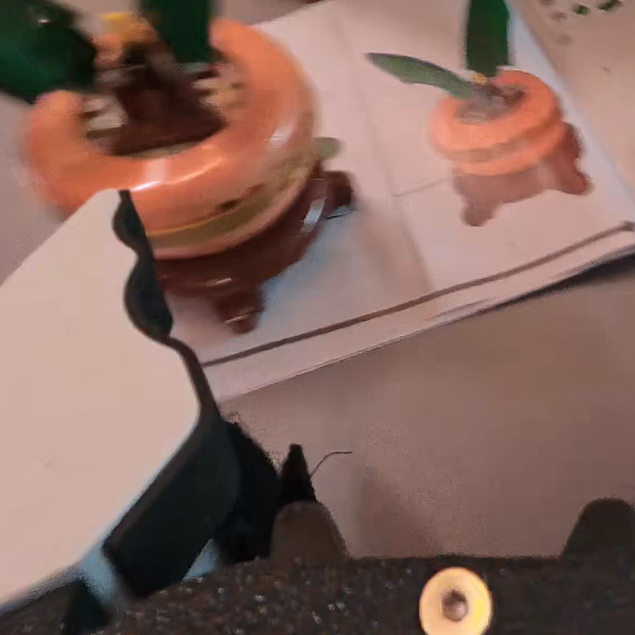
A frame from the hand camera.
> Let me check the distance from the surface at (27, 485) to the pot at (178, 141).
Roughly 11.5 centimeters.
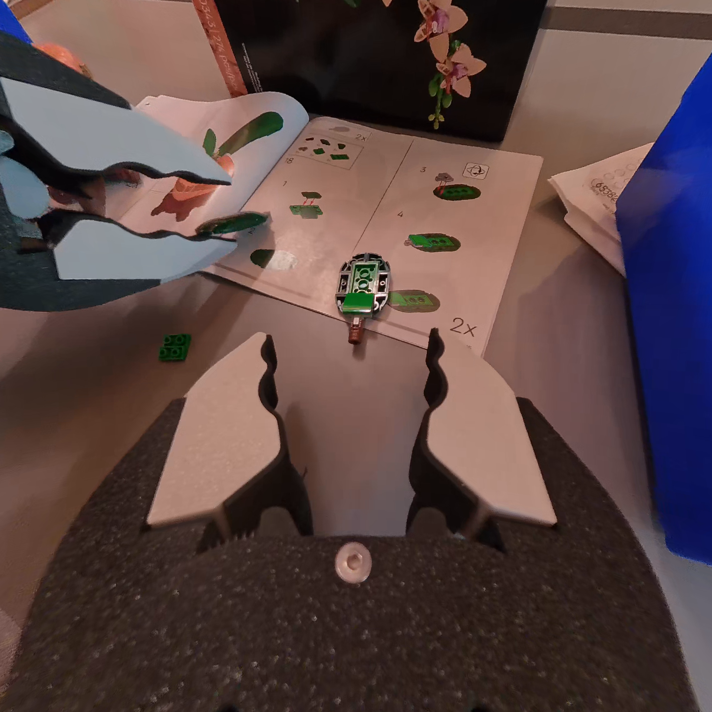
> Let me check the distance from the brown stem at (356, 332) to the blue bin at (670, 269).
Roughly 14.0 centimeters.
